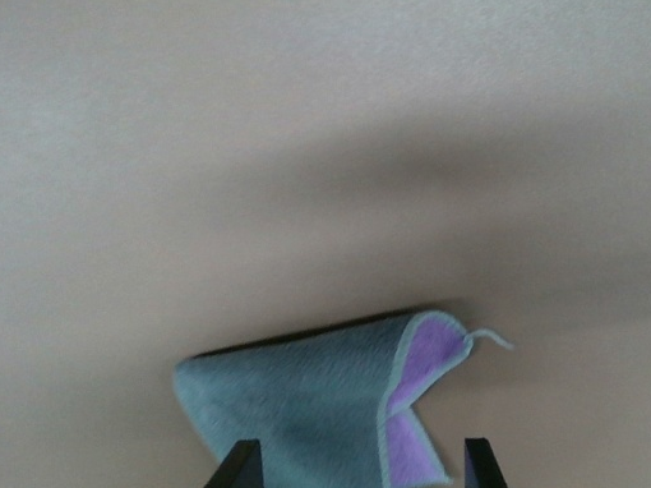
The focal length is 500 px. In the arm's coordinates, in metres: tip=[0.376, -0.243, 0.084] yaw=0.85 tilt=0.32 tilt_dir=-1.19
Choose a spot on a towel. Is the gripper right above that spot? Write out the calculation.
Towel: pixel (326, 400)
Where the gripper would land: (395, 340)
Error right in the picture ≈ -0.037 m
Error up in the picture ≈ -0.041 m
Picture right, in the arm's axes = (cos(yaw), sin(yaw)) = (cos(0.85), sin(0.85)) = (0.660, 0.751)
Picture up, in the arm's axes = (-sin(yaw), cos(yaw)) = (-0.751, 0.660)
Move = error right × picture right + error up × picture up = -0.037 × (0.660, 0.751) + (-0.041) × (-0.751, 0.660) = (0.006, -0.055) m
New position = tip + move = (0.376, -0.243) + (0.006, -0.055) = (0.382, -0.298) m
Distance to move = √(0.006² + (-0.055)²) = 0.055 m
Lined up (within 0.02 m)? 0.055 ≥ 0.02, so no
